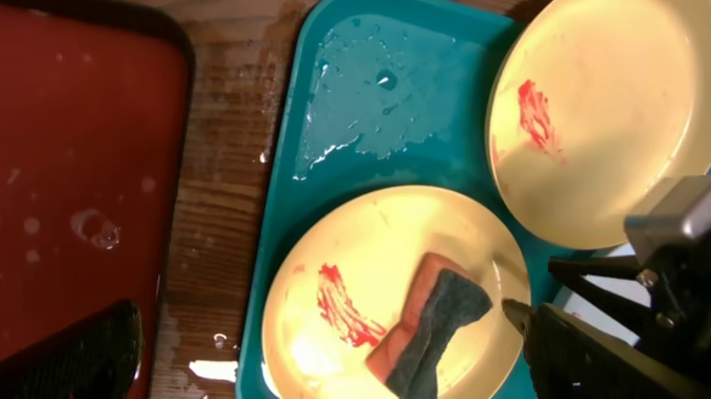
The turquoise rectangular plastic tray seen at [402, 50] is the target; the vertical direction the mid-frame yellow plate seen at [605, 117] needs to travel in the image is up.
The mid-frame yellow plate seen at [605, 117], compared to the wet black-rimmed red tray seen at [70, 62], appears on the right side in the image.
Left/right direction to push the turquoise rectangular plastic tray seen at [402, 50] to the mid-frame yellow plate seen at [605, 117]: right.
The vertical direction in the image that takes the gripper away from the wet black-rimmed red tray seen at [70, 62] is down.
